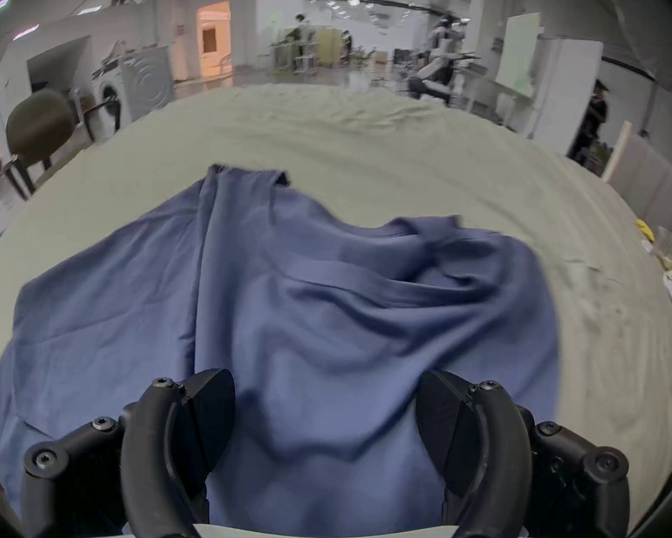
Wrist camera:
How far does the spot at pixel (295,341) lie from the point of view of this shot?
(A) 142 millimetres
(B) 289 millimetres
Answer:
A
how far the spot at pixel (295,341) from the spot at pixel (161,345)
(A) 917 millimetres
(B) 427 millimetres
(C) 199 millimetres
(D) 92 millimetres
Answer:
D
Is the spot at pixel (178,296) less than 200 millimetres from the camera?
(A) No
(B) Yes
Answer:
B
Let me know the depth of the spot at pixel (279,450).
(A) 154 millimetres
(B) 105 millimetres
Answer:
B
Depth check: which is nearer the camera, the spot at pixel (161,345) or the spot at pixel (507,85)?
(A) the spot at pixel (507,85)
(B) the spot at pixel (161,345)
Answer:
B
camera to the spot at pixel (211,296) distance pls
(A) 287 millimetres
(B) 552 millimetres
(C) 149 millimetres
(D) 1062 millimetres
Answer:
C
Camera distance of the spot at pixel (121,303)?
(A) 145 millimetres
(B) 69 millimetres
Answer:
A
